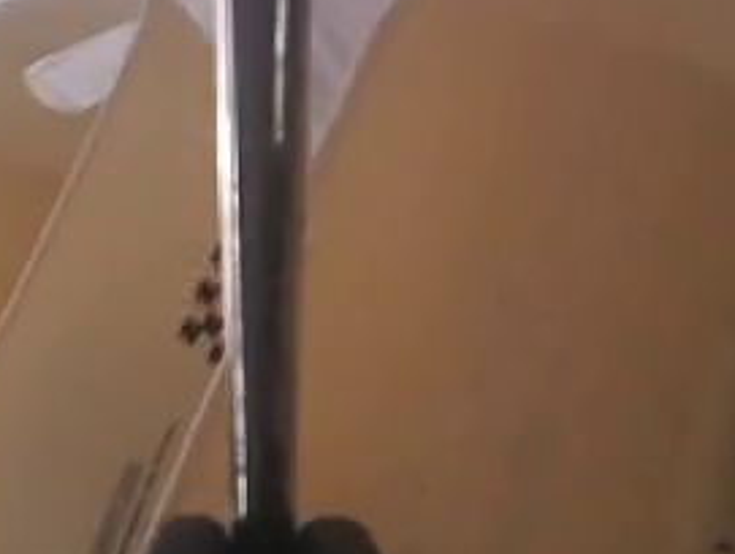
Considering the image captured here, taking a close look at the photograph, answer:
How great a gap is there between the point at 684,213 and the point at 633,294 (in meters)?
0.02

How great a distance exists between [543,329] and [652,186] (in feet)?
0.16

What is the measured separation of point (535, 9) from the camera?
27.9 cm

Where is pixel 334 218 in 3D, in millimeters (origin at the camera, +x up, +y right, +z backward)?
(11, -6, -248)

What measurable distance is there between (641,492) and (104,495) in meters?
0.12

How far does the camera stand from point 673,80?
30.8 centimetres

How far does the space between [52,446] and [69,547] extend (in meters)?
0.02

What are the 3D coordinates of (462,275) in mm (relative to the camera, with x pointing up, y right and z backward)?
(0, 19, -279)

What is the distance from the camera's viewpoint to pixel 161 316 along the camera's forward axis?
320 millimetres

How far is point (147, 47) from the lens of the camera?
330 mm

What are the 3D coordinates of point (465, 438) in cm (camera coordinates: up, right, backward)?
(-3.3, 2.0, -27.5)

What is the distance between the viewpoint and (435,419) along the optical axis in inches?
10.56

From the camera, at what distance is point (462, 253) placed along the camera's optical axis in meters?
0.28

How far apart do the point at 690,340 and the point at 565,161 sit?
6.6cm

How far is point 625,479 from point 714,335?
5.1 centimetres

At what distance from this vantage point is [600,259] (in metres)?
0.32

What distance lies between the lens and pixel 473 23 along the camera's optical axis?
27.0cm

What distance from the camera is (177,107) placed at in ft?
1.10
